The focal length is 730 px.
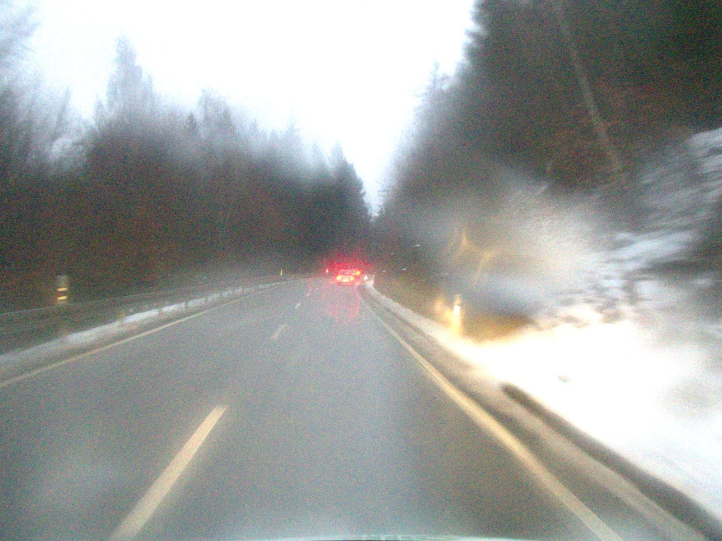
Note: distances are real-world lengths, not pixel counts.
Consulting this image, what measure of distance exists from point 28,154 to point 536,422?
19004 millimetres

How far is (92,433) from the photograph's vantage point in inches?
262

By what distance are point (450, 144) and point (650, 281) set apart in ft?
109

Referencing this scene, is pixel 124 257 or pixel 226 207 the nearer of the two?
pixel 124 257

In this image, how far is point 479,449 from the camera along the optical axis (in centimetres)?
645

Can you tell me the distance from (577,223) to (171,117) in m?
33.5

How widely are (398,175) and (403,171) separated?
1.31 m

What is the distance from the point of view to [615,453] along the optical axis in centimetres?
613

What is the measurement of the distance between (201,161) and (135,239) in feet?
49.3

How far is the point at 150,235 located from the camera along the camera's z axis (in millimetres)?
34502

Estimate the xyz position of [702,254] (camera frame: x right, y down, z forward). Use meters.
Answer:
(4.99, -0.22, 10.63)

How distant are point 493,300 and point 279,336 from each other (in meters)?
5.42

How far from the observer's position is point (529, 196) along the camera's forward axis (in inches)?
1284

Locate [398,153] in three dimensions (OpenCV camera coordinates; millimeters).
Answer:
(2960, -8790, 57246)

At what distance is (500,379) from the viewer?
10.9 metres

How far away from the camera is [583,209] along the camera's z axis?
21.3m

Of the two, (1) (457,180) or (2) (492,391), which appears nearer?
(2) (492,391)

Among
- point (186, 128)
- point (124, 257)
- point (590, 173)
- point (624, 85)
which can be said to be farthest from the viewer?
point (186, 128)

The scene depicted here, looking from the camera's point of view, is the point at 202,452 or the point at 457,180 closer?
the point at 202,452

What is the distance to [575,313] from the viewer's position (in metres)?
12.9

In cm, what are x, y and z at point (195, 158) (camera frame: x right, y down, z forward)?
(-1093, -705, 4813)

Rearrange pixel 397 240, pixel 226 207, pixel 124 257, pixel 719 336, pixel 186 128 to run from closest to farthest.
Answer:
pixel 719 336
pixel 124 257
pixel 397 240
pixel 186 128
pixel 226 207

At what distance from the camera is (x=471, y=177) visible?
1691 inches
